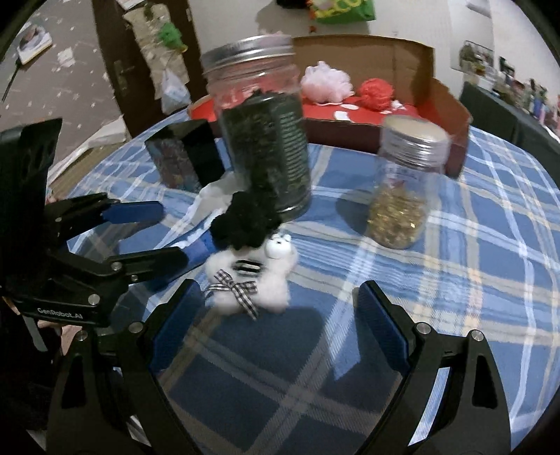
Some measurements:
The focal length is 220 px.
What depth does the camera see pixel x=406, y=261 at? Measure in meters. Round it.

0.12

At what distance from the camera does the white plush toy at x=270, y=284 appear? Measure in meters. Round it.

0.12

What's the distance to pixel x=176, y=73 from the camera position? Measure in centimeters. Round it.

112

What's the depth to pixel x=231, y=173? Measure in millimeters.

224

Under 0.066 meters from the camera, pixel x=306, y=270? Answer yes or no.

No

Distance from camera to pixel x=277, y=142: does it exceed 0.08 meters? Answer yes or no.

Yes

